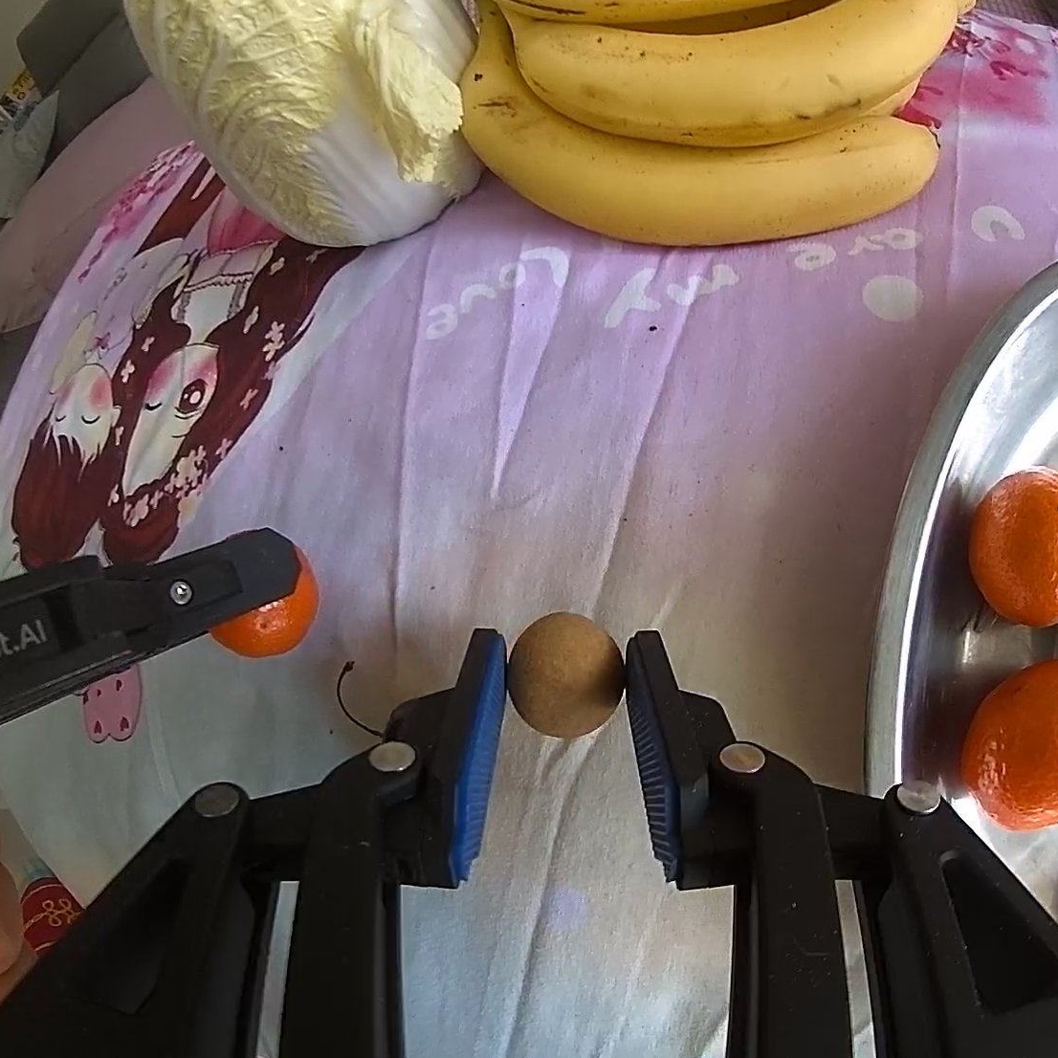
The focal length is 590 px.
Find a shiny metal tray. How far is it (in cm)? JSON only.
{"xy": [1055, 352], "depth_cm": 11.3}
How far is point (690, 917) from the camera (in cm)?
11.9
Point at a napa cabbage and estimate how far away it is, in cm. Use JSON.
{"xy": [299, 46], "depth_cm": 12.0}
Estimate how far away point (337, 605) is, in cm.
18.4
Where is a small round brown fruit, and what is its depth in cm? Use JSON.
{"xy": [568, 689], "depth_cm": 11.4}
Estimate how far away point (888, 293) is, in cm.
15.2
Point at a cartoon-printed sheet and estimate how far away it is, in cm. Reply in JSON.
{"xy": [548, 411], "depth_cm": 18.0}
